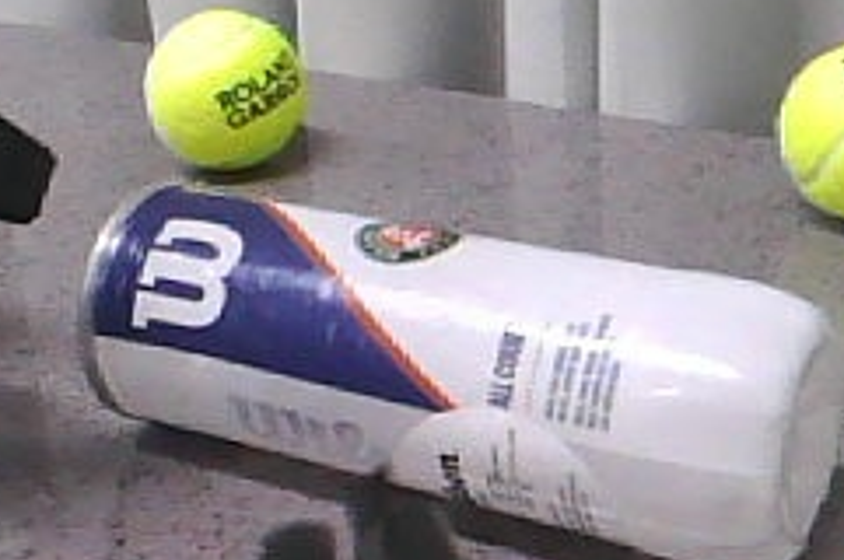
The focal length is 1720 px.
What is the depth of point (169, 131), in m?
0.704
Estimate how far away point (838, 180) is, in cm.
60.7
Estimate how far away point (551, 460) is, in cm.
43.4
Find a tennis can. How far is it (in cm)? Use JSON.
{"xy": [635, 404], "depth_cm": 42.4}
